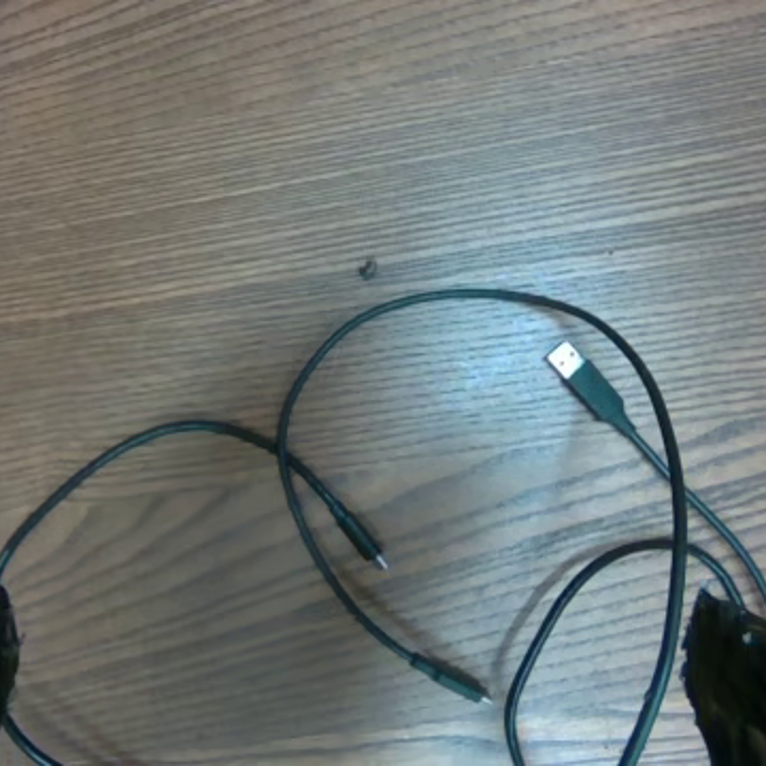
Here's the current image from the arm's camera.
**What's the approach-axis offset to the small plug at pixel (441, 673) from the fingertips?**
15.0 cm

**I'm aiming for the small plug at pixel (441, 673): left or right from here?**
Right

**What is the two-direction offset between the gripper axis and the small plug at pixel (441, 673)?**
Right: 3.6 cm, down: 18.0 cm

